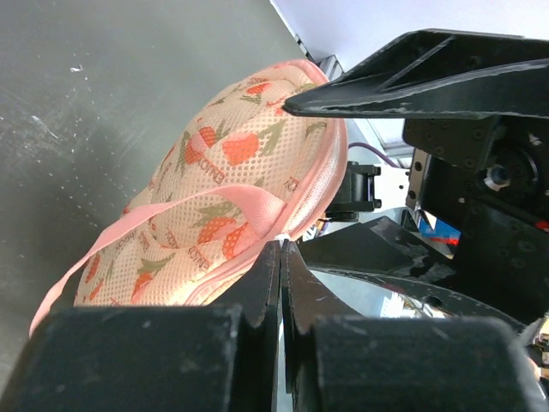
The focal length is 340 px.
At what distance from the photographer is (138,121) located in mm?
380

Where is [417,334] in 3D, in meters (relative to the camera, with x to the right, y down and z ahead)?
(0.013, 0.012, 0.032)

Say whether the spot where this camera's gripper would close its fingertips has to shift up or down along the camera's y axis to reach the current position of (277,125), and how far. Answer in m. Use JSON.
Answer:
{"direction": "up", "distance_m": 0.064}

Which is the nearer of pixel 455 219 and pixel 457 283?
pixel 457 283

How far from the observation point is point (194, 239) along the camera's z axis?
19.0 centimetres

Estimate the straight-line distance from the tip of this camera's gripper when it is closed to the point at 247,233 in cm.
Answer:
2.8

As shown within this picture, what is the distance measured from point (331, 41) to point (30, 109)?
1.794 ft

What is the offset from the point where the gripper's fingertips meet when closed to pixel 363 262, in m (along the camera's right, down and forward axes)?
(0.046, 0.012, 0.037)

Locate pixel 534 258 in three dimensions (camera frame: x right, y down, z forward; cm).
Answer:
(11.7, 2.4, 15.1)

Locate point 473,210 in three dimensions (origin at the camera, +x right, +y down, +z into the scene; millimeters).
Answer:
(100, 2, 172)

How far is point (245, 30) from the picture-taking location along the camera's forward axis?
1.665 feet

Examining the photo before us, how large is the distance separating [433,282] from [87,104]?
353 mm

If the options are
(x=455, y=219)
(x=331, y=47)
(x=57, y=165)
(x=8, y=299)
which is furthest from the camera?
(x=331, y=47)

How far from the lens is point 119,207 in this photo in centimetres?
36.3

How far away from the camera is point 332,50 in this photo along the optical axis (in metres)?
0.68

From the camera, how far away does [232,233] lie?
17.7cm

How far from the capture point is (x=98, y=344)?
3.2 cm

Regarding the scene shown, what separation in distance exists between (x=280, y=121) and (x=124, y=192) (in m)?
0.25

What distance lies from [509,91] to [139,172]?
35.6 cm

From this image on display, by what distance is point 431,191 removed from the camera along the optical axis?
206mm

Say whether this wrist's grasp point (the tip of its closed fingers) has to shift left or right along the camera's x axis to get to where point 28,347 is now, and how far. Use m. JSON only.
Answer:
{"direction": "left", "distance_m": 0.026}

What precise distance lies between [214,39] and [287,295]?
0.46 m

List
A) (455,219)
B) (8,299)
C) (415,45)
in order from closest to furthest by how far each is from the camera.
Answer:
(415,45), (455,219), (8,299)

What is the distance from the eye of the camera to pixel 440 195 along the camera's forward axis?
201 millimetres

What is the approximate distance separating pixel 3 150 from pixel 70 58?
0.363ft

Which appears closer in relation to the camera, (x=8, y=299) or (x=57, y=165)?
(x=8, y=299)
